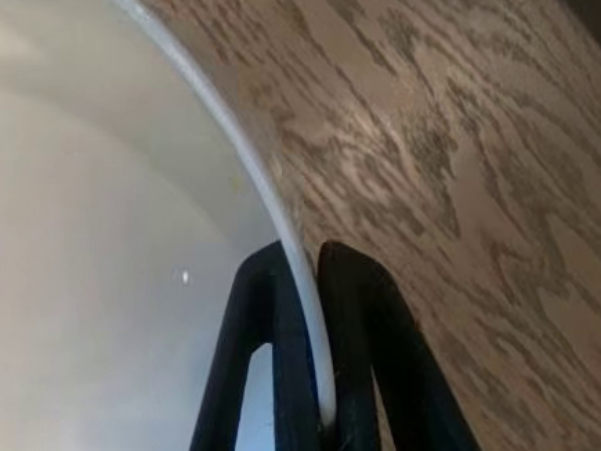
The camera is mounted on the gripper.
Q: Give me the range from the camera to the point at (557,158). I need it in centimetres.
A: 63.4 centimetres
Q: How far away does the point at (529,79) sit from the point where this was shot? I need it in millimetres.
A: 629 millimetres
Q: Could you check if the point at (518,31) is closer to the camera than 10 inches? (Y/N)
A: N
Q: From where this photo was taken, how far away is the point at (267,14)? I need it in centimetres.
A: 61.5 centimetres
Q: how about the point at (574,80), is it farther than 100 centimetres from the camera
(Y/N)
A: N
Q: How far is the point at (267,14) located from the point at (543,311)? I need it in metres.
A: 0.284 metres
